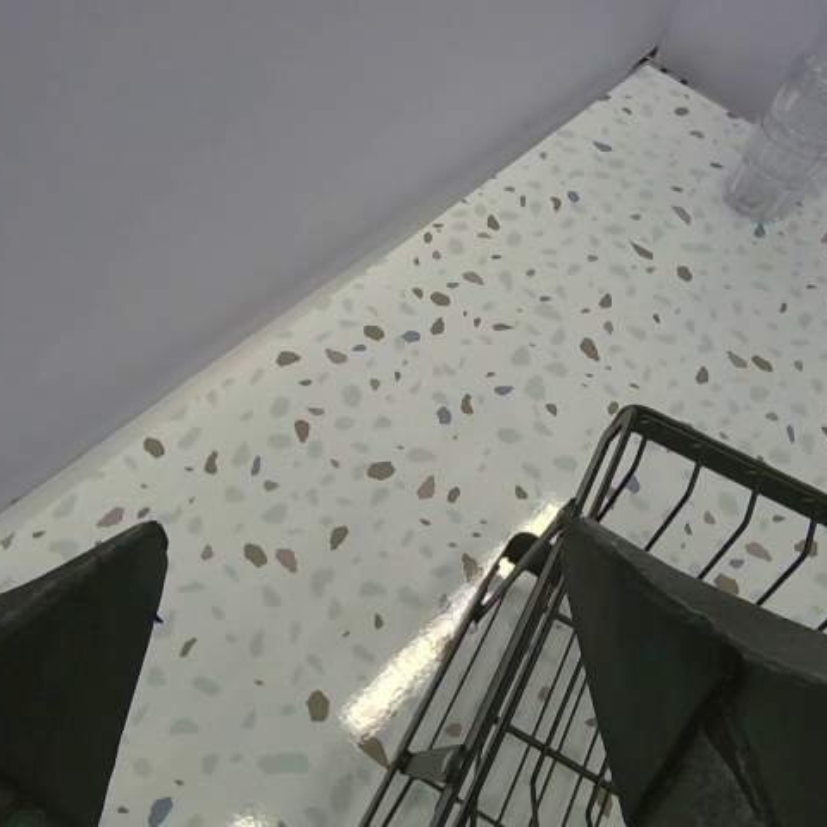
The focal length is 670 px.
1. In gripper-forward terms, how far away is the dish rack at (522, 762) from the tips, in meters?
0.039
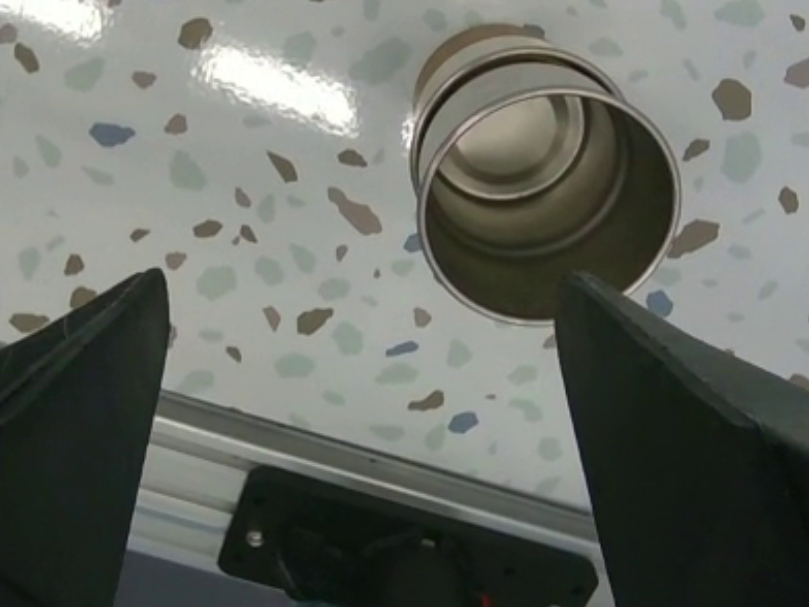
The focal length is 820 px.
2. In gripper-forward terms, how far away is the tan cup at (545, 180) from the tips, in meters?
0.122
